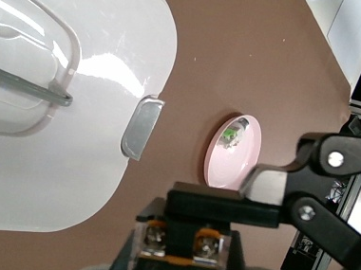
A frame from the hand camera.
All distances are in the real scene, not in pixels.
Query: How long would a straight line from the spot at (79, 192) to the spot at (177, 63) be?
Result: 312 mm
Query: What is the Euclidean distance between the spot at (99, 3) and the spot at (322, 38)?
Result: 799 mm
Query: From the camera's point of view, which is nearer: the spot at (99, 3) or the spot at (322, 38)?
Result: The spot at (99, 3)
